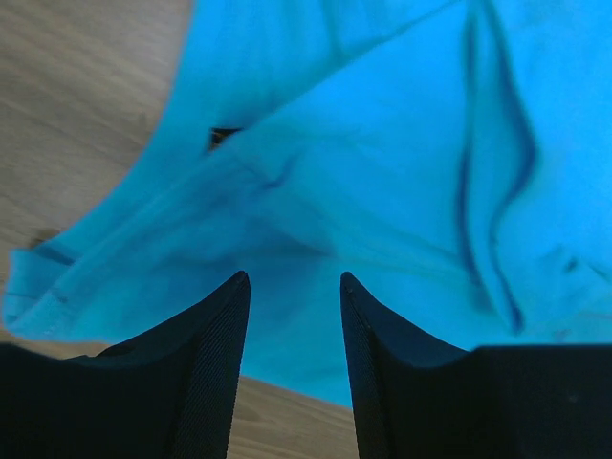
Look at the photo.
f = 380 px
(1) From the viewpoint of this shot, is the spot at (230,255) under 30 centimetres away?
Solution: Yes.
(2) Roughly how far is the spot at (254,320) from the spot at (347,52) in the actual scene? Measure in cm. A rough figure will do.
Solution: 12 centimetres.
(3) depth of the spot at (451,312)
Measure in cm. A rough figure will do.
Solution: 20 centimetres.
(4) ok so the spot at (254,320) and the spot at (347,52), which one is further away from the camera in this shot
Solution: The spot at (254,320).
